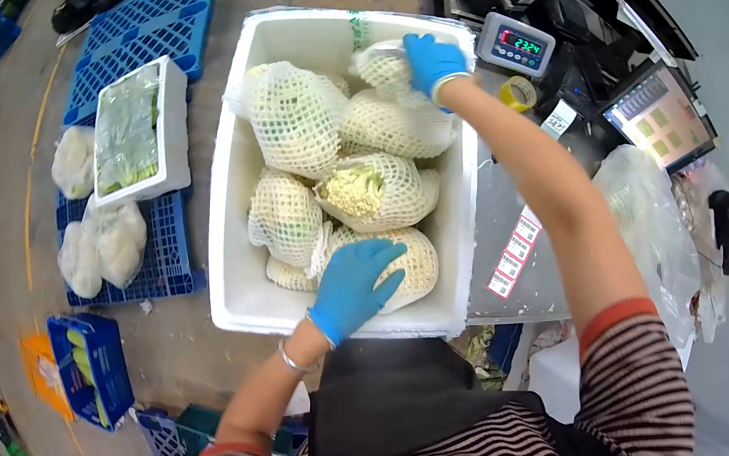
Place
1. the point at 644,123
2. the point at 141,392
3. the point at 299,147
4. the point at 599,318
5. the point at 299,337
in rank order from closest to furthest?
the point at 599,318 < the point at 299,337 < the point at 299,147 < the point at 644,123 < the point at 141,392

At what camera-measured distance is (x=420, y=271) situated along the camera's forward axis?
1.721 feet

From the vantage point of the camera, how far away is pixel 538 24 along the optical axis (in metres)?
0.655

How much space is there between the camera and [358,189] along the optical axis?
1.603 feet

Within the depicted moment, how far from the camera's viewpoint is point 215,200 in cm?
45.1

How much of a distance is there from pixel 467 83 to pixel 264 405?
0.491 m

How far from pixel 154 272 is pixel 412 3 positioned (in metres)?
1.586

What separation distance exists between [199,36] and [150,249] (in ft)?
3.782

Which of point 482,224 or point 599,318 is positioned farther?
point 482,224

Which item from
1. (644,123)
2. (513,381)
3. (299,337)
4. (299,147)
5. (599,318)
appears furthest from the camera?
(513,381)

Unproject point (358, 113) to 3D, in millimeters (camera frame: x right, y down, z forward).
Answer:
(-11, -201, 499)

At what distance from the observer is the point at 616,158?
23.48 inches

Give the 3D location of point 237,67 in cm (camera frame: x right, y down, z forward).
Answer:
(-23.0, -29.2, 44.6)

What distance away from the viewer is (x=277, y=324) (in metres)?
0.472

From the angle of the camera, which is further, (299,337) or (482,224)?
(482,224)

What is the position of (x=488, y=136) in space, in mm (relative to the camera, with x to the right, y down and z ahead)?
(147, -113, 325)

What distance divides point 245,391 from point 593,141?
3.585 feet

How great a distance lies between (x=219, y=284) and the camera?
17.68 inches

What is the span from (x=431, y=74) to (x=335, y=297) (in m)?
0.322

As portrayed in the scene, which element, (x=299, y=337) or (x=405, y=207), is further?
(x=405, y=207)

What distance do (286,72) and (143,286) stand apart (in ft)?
4.515

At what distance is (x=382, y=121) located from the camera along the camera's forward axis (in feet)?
1.605

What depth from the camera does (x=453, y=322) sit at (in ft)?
1.587
